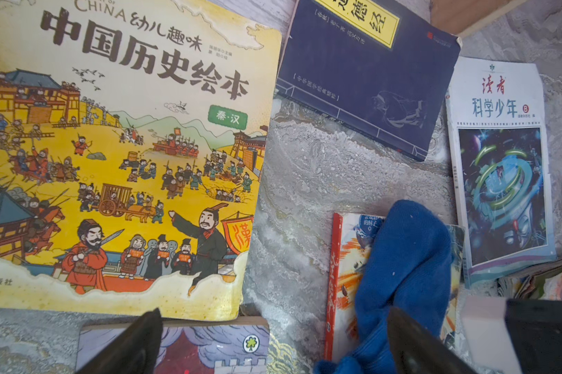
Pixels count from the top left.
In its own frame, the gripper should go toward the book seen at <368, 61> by 9 cm right and 9 cm up.
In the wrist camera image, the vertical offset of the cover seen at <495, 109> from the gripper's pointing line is 4 cm up.
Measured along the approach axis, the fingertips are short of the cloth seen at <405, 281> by 10 cm.
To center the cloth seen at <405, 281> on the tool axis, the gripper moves 12 cm right and 8 cm down.
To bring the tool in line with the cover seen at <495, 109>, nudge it right.
